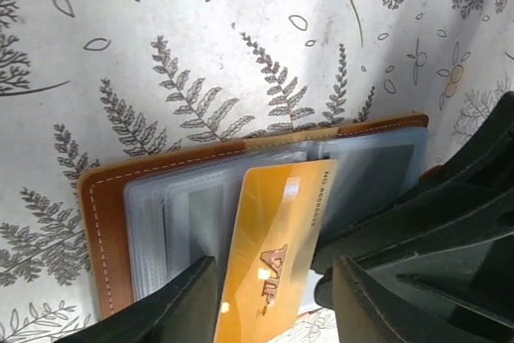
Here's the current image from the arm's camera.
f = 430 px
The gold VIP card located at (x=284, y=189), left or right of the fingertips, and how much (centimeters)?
right: 0.3 cm

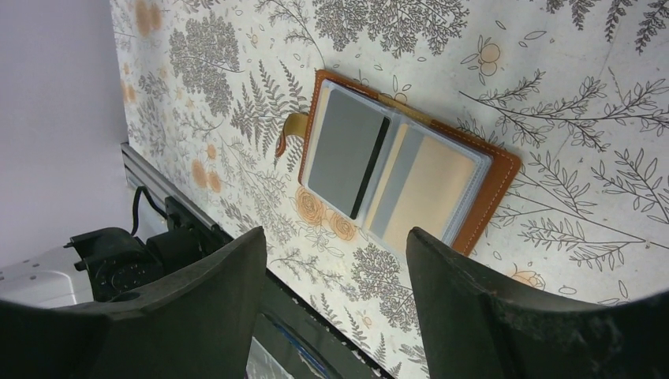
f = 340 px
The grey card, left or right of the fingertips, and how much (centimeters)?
right: 1.3 cm

